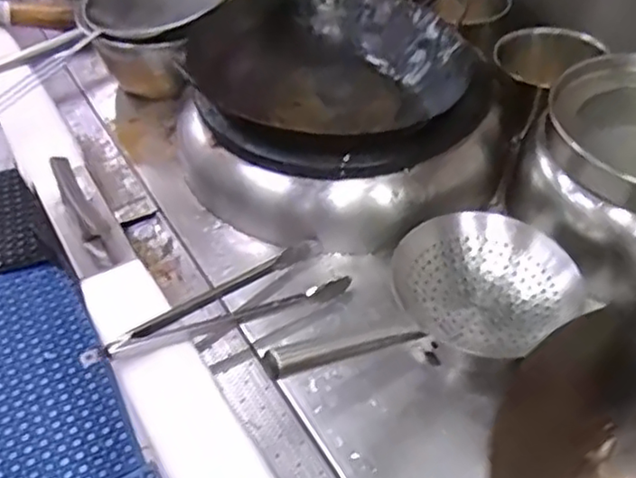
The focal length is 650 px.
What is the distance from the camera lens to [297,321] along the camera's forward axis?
2.883ft

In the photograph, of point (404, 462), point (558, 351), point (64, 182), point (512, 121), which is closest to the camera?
point (558, 351)

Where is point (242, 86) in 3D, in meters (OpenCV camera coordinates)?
(-0.118, -0.238, 1.012)

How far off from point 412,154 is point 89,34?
637 mm

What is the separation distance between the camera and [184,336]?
81.2cm

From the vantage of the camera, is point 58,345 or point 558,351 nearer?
point 558,351

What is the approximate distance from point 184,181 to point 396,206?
0.403 metres

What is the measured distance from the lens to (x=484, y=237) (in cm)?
88.9

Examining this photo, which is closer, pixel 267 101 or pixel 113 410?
pixel 267 101

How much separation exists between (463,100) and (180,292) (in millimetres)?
500

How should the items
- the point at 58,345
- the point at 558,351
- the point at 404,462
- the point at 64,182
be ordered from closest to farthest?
the point at 558,351 < the point at 404,462 < the point at 64,182 < the point at 58,345

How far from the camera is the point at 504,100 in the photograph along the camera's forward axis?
3.475ft

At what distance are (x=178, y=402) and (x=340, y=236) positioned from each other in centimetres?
36.0

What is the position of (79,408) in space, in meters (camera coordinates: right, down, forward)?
(-0.598, 0.426, 1.653)

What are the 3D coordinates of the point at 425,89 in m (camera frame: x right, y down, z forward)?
(0.179, -0.251, 1.078)

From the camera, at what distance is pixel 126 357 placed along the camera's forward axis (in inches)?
30.85

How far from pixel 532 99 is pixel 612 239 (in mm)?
309

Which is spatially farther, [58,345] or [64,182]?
[58,345]

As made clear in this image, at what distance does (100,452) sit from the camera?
5.151 ft

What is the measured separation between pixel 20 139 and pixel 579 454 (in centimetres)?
103.9

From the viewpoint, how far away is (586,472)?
577 millimetres

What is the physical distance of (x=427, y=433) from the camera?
0.768m

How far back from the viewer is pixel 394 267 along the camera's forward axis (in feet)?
2.742
